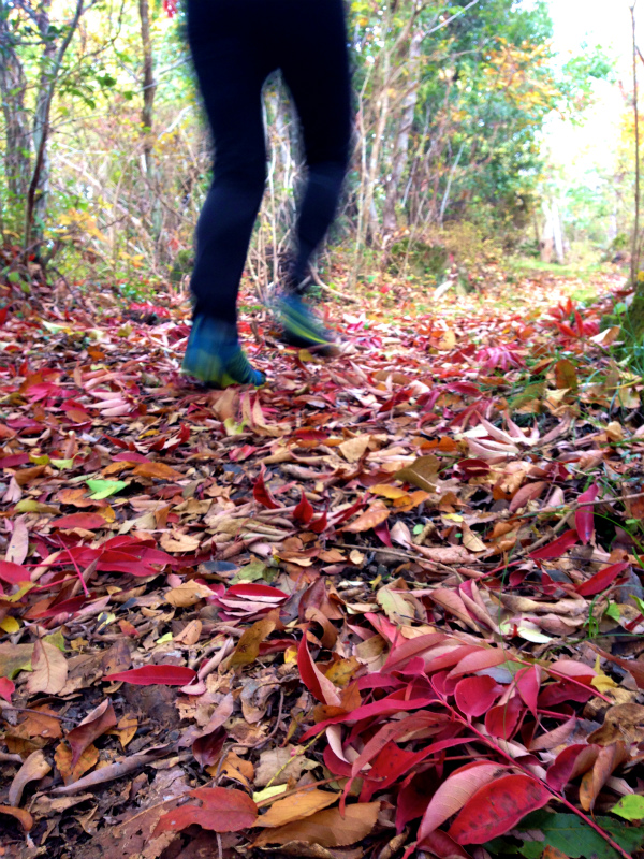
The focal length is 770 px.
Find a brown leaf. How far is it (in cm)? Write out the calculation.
Position in the image: (326, 827)
Edge pixels: (252, 844), (377, 817)
Size in pixels = sqrt((377 - 252)^2 + (844 - 817)^2) = 128 px
True size: about 7.8 cm
Distance from the camera = focal length * true size / size in pixels = 770 * 7.8 / 128 = 46.9 cm
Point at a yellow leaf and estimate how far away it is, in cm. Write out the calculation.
Position in the image: (296, 807)
Edge pixels: (253, 824), (338, 794)
Size in pixels = sqrt((338 - 253)^2 + (824 - 794)^2) = 90 px
True size: about 5.6 cm
Distance from the camera = focal length * true size / size in pixels = 770 * 5.6 / 90 = 47.9 cm
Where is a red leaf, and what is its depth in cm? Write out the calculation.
Position in the image: (374, 711)
Edge pixels: (299, 738), (435, 695)
Size in pixels = sqrt((435 - 299)^2 + (738 - 695)^2) = 143 px
True size: about 9.6 cm
Distance from the camera = focal length * true size / size in pixels = 770 * 9.6 / 143 = 51.7 cm
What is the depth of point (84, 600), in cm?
69.4
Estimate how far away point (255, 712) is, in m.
0.568
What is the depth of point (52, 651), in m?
0.627
